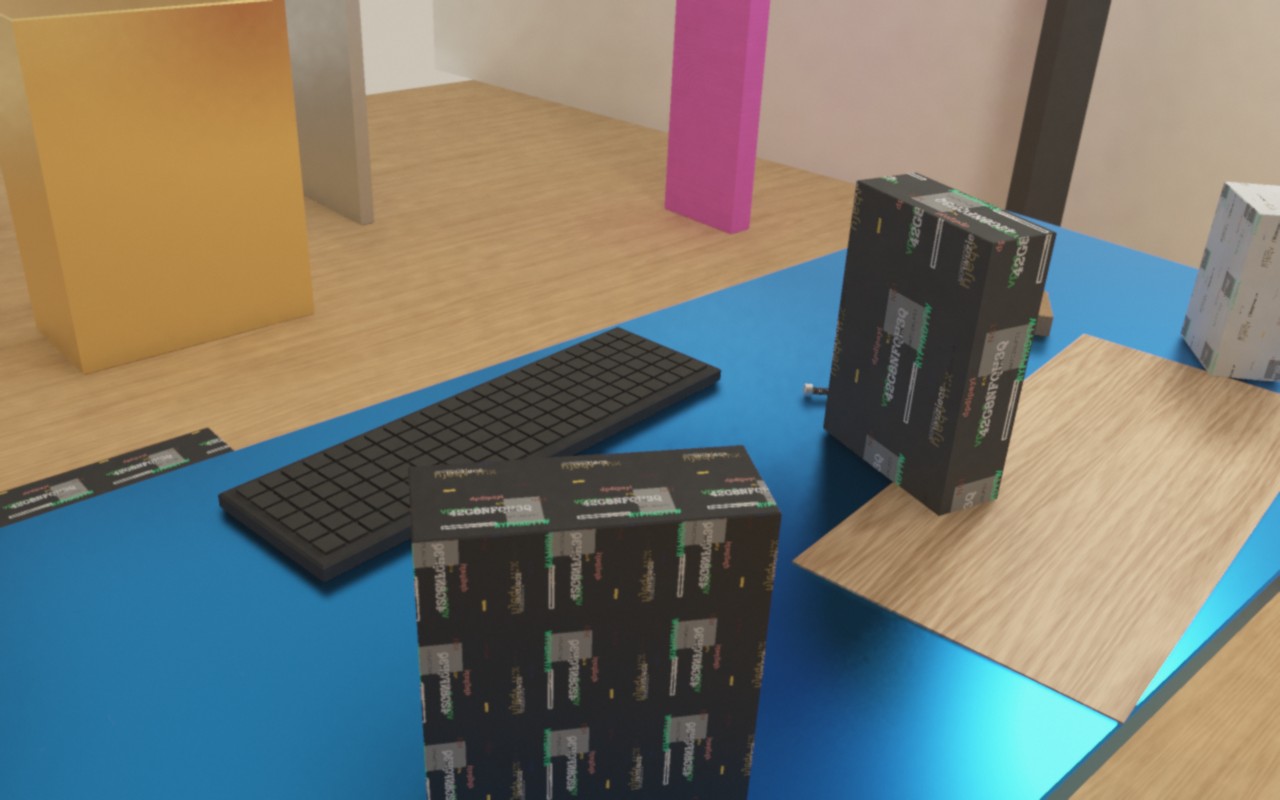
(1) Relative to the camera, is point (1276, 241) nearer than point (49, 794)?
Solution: no
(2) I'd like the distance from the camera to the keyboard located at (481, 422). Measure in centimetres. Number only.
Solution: 94.5
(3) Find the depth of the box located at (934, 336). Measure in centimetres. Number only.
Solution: 84.4
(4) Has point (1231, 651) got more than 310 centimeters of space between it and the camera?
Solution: no
